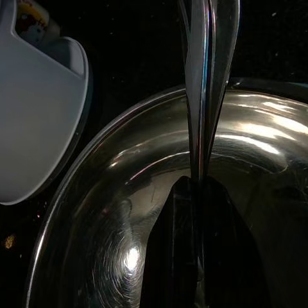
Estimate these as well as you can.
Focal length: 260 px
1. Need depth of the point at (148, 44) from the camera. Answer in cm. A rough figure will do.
I'd say 25 cm.
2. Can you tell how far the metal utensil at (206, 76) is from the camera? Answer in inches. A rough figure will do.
The camera is 3 in from the metal utensil at (206, 76).
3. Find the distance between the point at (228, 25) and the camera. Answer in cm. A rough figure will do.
Close to 7 cm.
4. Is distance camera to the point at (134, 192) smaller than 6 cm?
No
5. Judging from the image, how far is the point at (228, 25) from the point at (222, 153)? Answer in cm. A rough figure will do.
That's roughly 7 cm.
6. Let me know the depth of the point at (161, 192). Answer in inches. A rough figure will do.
Maybe 6 in.
